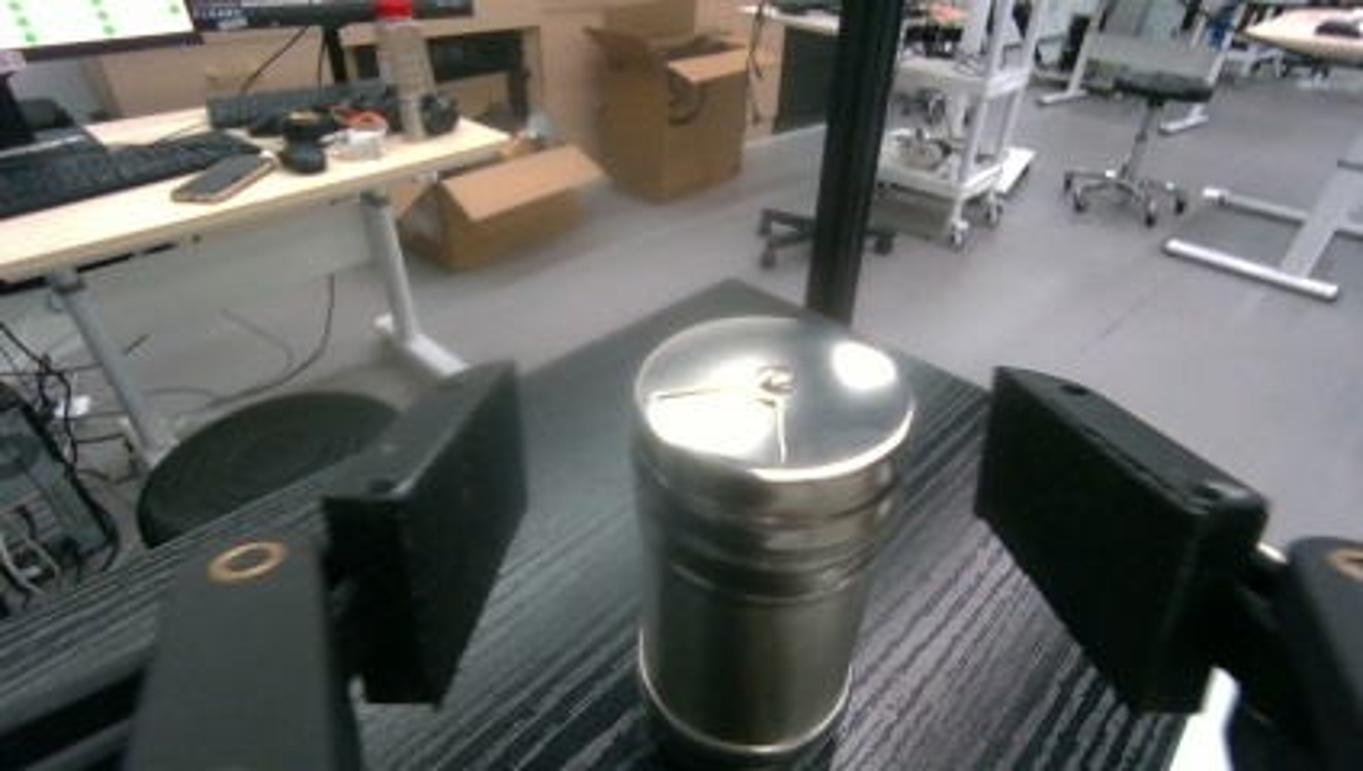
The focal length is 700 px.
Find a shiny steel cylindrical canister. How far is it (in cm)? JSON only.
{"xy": [769, 531], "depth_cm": 8.9}
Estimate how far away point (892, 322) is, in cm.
201.4
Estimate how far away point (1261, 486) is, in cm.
149.9
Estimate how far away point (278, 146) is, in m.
1.194
